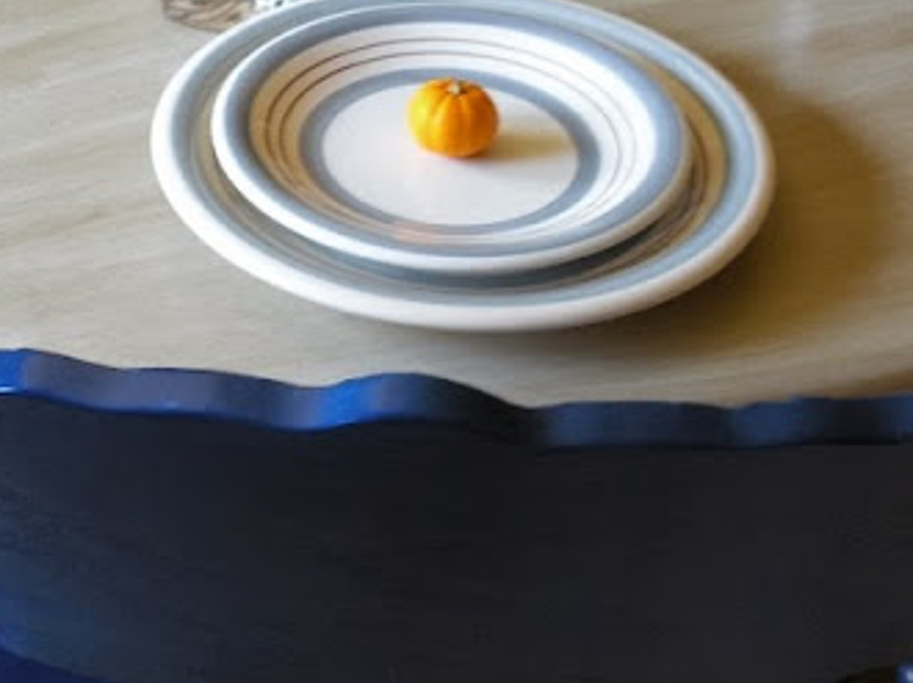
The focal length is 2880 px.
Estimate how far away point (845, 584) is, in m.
1.040
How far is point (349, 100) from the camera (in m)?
1.352
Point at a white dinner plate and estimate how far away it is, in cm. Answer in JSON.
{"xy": [474, 300], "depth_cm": 123.4}
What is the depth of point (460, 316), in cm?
121.7
